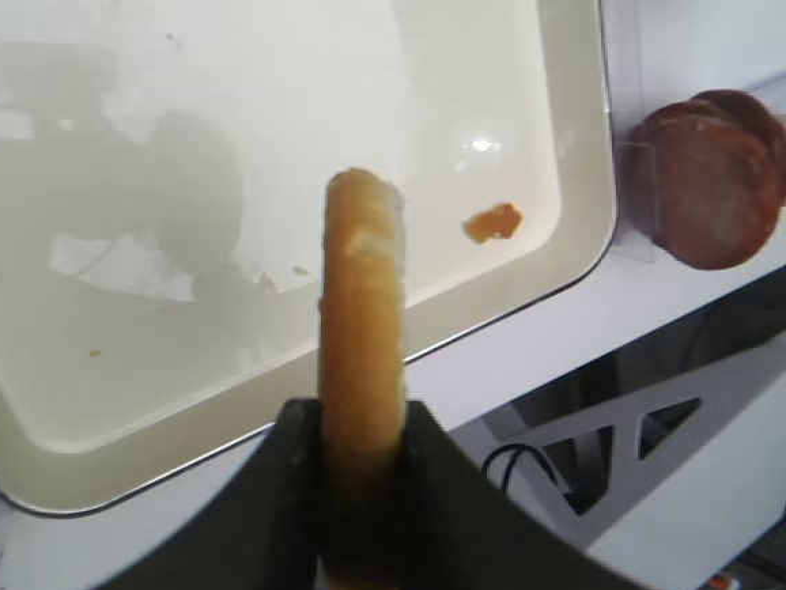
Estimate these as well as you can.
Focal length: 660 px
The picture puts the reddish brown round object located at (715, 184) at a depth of 9.8 in.
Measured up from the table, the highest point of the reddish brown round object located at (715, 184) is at 2.9 in.
